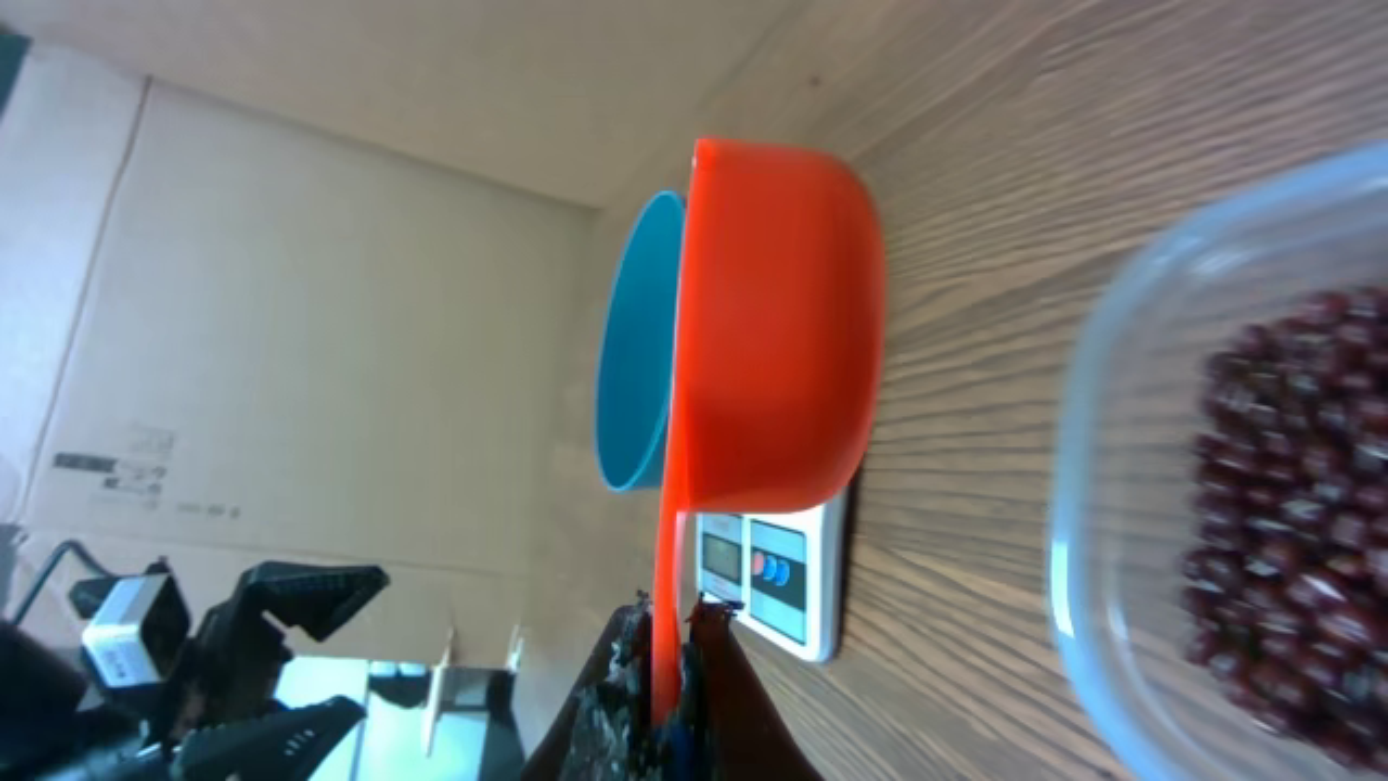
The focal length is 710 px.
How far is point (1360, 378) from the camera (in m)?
0.134
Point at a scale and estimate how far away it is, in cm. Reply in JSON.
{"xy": [768, 554], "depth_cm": 38.2}
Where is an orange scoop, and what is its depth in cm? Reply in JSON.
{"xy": [784, 267], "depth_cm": 9.5}
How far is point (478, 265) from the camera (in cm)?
108.5
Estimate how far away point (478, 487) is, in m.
1.126
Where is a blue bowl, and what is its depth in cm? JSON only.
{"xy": [638, 337], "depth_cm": 47.1}
